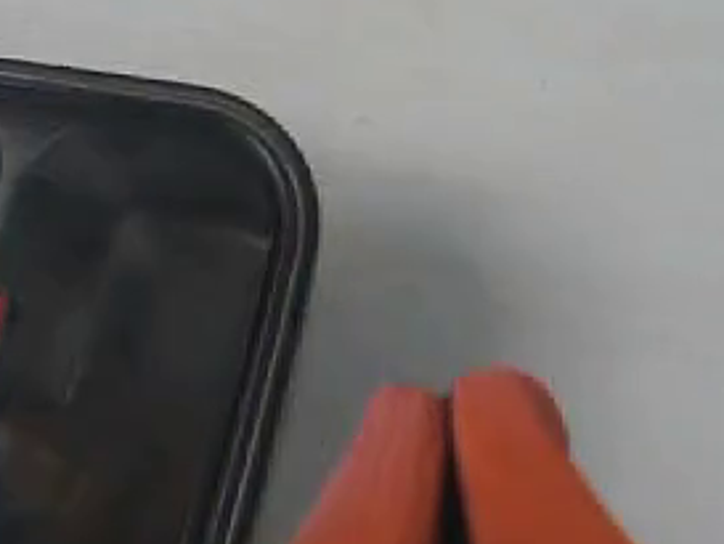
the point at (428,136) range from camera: 414 millimetres
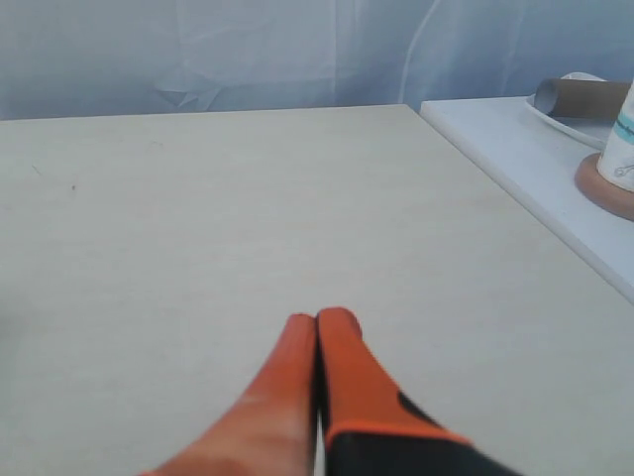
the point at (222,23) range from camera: 670 millimetres
